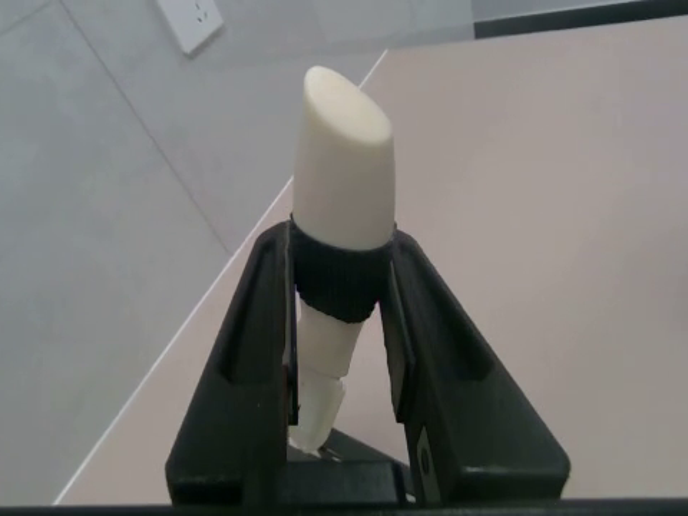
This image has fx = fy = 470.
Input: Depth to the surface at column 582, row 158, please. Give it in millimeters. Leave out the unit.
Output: 634
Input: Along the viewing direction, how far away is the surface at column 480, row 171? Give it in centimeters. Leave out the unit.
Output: 66.1
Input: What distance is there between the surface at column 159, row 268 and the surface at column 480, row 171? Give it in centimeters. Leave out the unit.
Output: 44.5
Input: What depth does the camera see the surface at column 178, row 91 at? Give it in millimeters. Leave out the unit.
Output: 534
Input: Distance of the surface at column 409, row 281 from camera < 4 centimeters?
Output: No
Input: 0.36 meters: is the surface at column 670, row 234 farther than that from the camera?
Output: Yes
